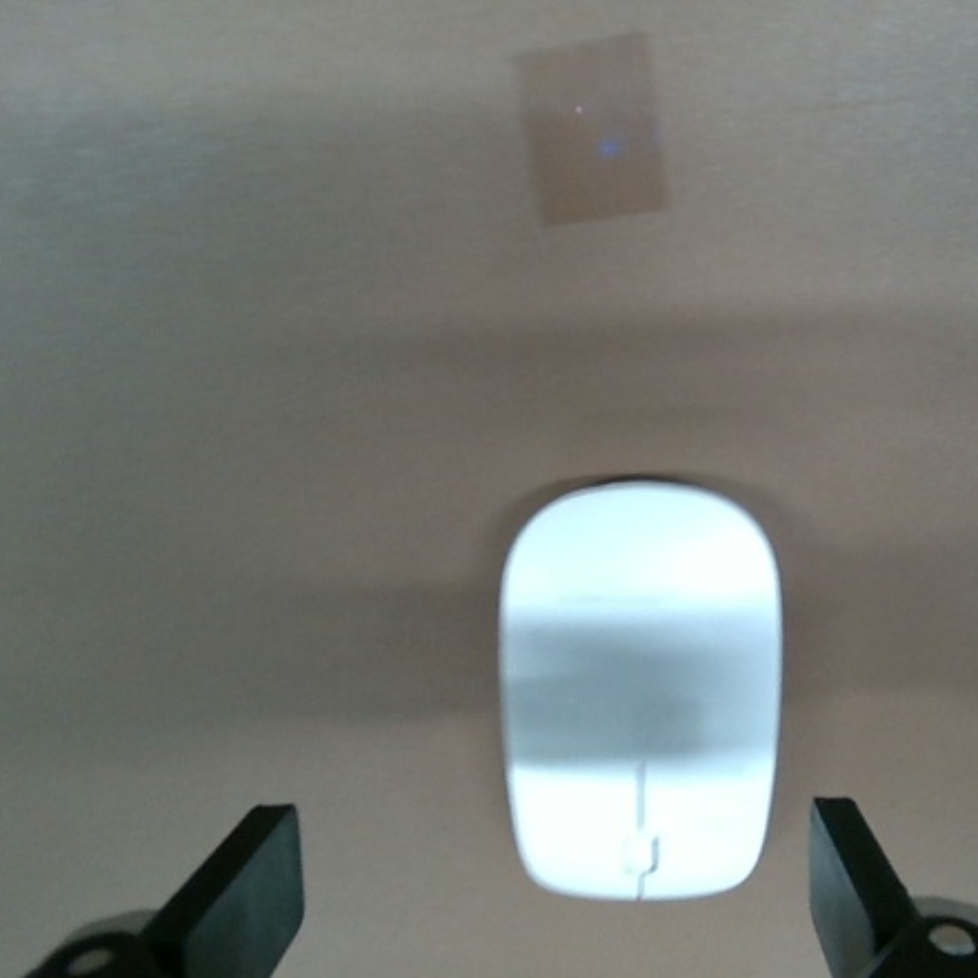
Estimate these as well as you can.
Query: gripper pushed 0.01 m where it points... still short of the mouse located at [639, 716]? Answer yes or no.
Result: yes
Query: In this picture, the mouse located at [639, 716] is left of the gripper or right?
Result: right
